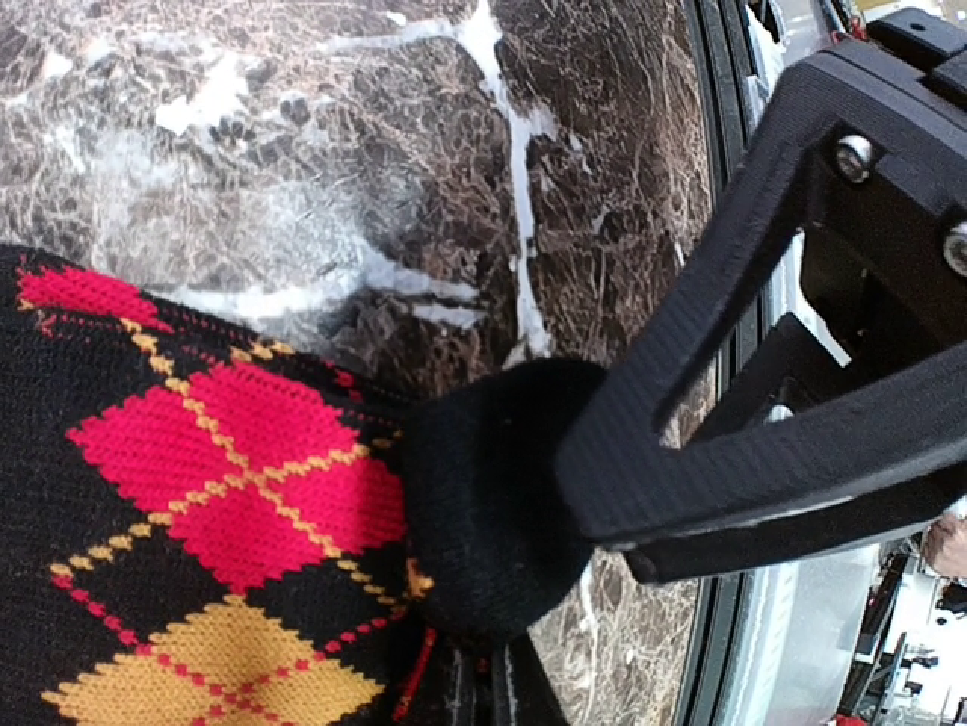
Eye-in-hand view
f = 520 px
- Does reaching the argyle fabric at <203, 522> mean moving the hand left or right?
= left
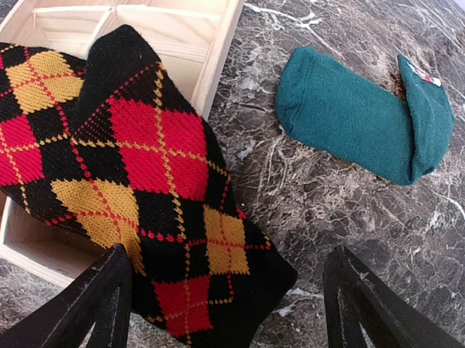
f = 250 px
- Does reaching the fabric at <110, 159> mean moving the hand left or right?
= left
